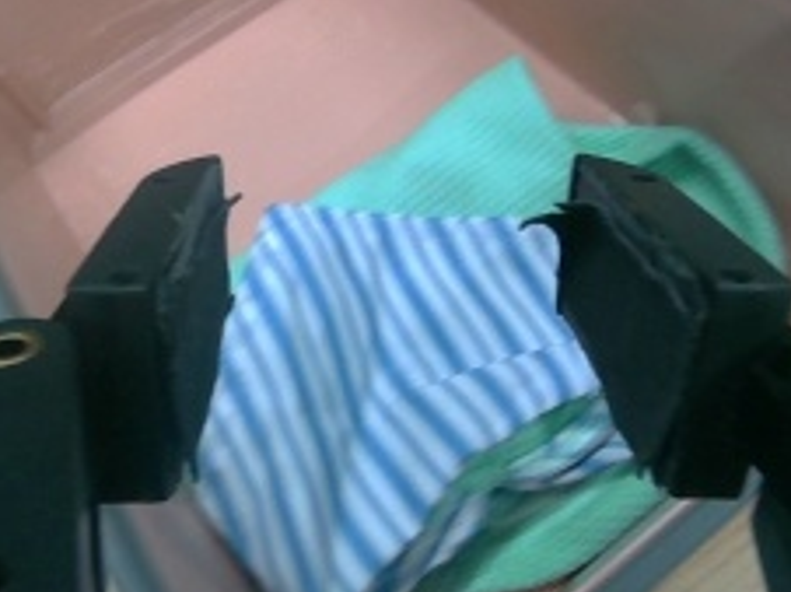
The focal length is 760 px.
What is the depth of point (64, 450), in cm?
6.0
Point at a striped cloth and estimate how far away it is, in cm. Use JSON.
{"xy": [400, 352], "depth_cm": 20.4}
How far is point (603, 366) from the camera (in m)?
0.098
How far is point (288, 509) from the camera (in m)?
0.173
